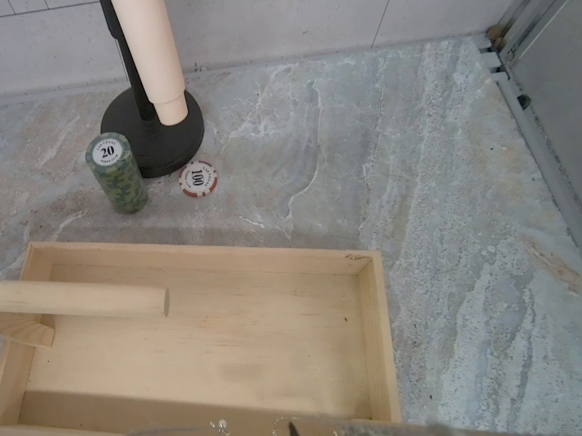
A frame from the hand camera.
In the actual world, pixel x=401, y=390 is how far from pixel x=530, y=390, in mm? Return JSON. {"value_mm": 96}
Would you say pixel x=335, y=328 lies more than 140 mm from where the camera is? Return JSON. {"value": true}
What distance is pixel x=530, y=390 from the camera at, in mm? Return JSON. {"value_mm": 305}
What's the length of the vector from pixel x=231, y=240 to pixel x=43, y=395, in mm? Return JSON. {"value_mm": 214}
